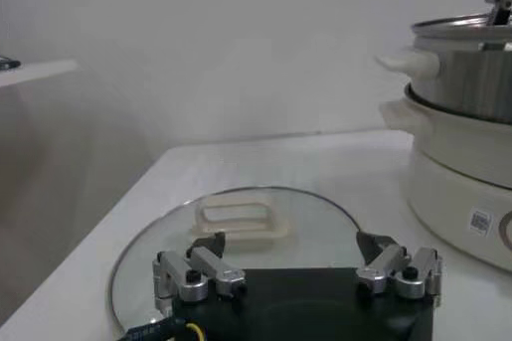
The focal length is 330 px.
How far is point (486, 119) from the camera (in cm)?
26.8
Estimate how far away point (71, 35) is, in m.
0.665
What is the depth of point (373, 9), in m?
0.616
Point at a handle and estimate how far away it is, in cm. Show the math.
Pixel: (414, 62)
Opposite edges: (378, 63), (439, 63)
Span in pixels = 439 - 378 = 61 px
True span ~ 5.7 cm
Depth = focal length * true span / span in pixels = 330 * 5.7 / 61 = 30.8 cm
